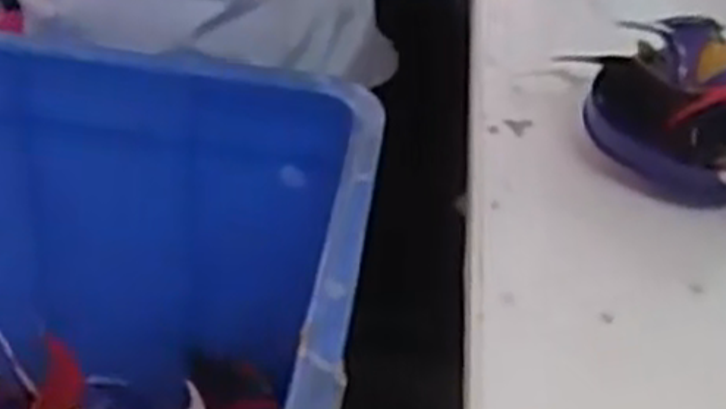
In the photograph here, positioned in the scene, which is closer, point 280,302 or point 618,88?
point 618,88

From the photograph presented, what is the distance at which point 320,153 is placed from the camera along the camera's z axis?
68.6 centimetres

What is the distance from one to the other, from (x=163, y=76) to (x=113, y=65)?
31 millimetres

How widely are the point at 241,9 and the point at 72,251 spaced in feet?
0.81

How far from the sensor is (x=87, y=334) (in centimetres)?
79.7

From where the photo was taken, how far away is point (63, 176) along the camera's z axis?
0.73 meters

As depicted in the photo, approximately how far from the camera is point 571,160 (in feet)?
2.01

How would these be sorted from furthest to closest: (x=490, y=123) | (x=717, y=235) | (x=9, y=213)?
(x=9, y=213) → (x=490, y=123) → (x=717, y=235)

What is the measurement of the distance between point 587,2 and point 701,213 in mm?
237

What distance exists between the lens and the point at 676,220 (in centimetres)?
57.7

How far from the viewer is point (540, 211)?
22.72 inches

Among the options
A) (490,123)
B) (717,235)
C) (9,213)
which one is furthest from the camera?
(9,213)

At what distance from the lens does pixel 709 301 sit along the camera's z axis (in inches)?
20.78

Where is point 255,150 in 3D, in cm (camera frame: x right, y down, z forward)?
(-6.5, -3.4, 69.5)

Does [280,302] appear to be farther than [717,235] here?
Yes

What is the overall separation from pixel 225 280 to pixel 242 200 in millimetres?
67

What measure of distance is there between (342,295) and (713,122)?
8.50 inches

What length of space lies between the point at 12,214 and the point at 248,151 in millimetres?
170

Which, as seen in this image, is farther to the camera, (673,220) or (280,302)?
(280,302)

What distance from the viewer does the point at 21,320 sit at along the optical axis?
2.607ft

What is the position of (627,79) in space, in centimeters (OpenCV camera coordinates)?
(14.4, -6.8, 60.4)

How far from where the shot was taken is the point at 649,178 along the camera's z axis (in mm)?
591

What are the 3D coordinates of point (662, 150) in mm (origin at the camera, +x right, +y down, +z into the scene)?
(158, -29, 586)
